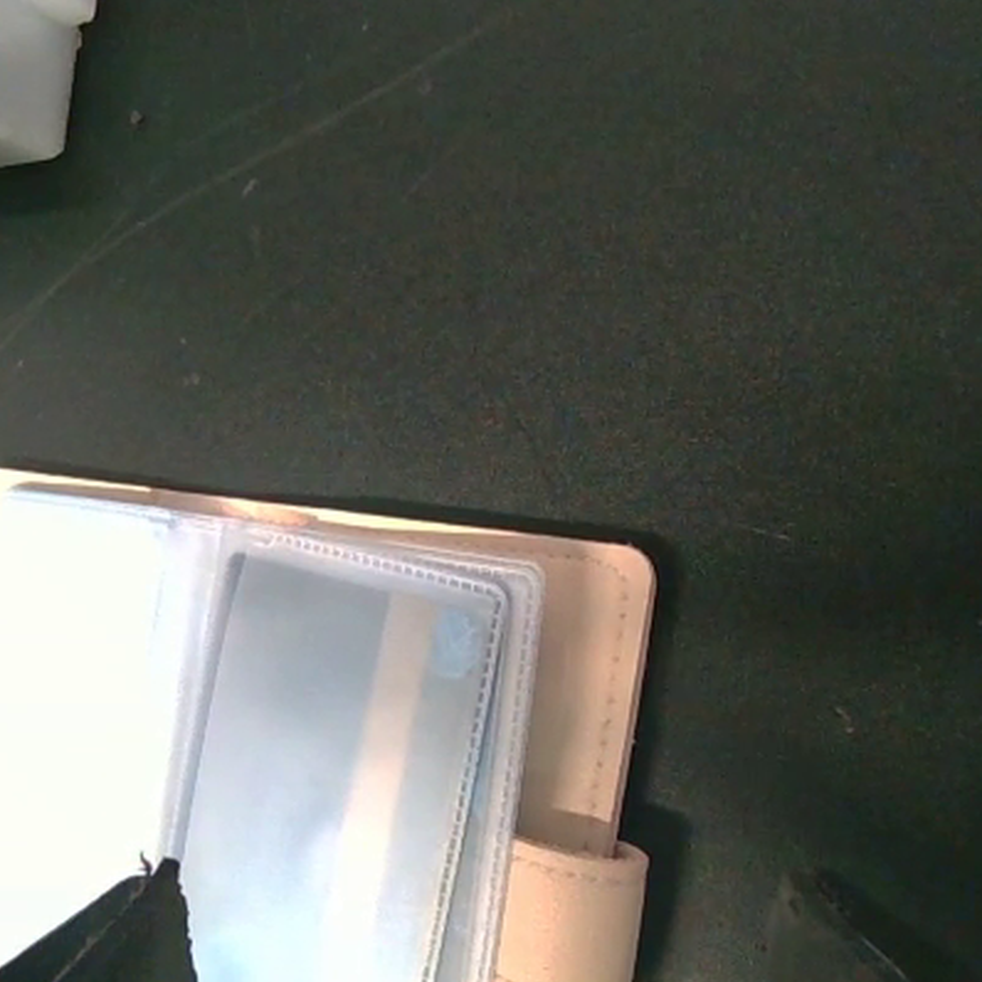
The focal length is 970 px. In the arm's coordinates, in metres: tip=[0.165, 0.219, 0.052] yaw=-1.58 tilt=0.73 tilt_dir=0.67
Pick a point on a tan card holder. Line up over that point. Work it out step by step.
Tan card holder: at (67, 709)
Going straight down, the gripper lands at: (618, 861)
Gap right in the image ≈ -0.112 m
Gap up in the image ≈ 0.018 m
Image right, in the arm's axes = (cos(yaw), sin(yaw)) = (cos(-1.58), sin(-1.58)) = (-0.009, -1.000)
Image up, in the arm's axes = (-sin(yaw), cos(yaw)) = (1.000, -0.009)
Move = gap right × image right + gap up × image up = -0.112 × (-0.009, -1.000) + 0.018 × (1.000, -0.009) = (0.019, 0.112) m
New position = tip + move = (0.165, 0.219) + (0.019, 0.112) = (0.184, 0.331) m
Distance to move = √(0.019² + 0.112²) = 0.114 m
Lined up before moving (within 0.02 m)? 0.114 ≥ 0.02, so no
